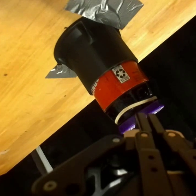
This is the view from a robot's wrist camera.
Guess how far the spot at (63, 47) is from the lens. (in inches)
10.3 inches.
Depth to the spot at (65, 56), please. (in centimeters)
27.2 centimeters.
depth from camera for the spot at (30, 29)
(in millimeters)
217 millimeters.
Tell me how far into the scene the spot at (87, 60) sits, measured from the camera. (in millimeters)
250 millimeters.
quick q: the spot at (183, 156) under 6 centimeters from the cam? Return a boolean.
False
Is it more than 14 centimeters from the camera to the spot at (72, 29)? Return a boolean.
True
